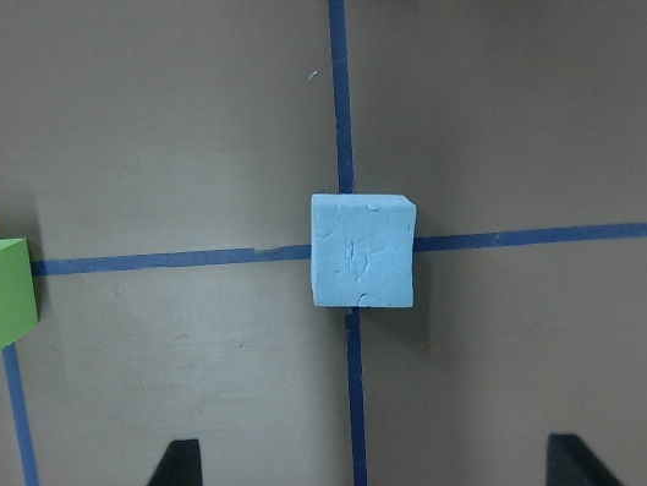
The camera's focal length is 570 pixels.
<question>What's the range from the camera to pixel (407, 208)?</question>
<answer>Pixel (407, 208) sits about 318mm away.</answer>
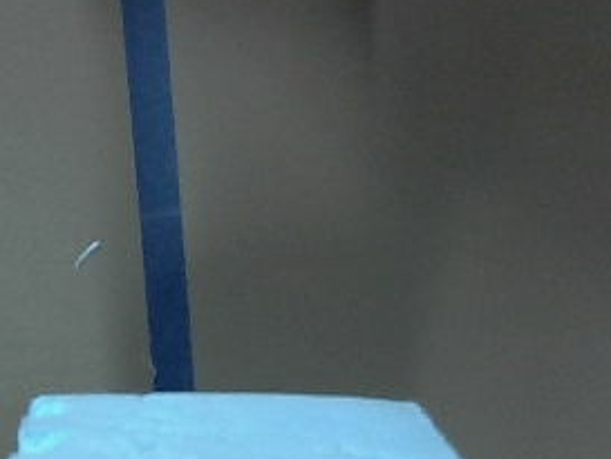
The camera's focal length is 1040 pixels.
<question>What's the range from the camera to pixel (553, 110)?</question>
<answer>Pixel (553, 110) sits about 255mm away.</answer>
